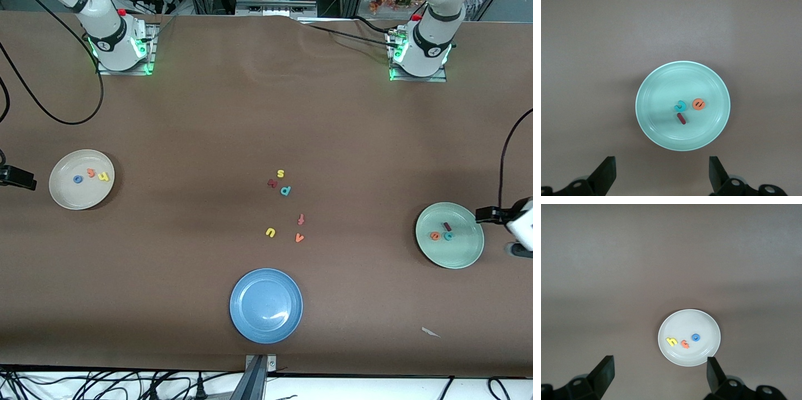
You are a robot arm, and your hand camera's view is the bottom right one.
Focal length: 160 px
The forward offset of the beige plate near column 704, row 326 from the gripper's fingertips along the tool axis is 13.3 inches.
